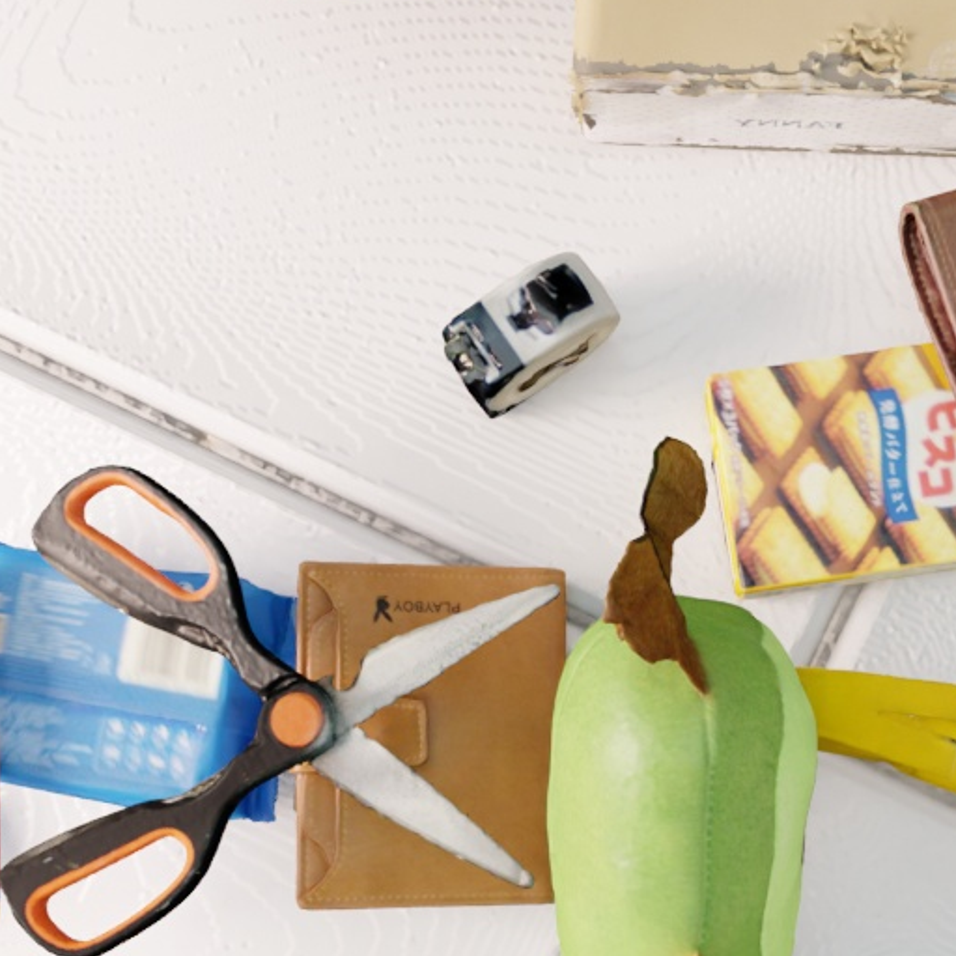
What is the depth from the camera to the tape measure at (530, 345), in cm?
65.7
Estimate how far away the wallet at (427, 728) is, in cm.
65.2
